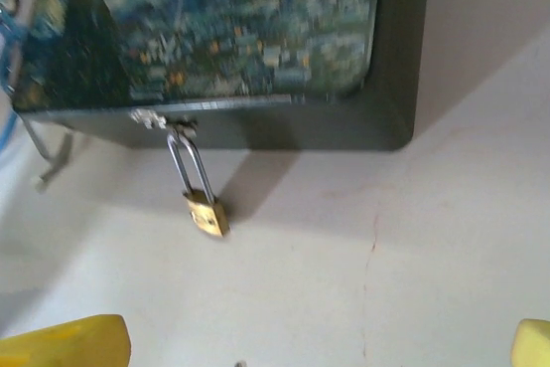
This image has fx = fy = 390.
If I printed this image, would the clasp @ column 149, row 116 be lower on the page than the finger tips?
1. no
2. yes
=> 1
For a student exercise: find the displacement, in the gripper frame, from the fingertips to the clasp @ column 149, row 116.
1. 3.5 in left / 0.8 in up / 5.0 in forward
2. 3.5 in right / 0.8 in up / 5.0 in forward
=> 1
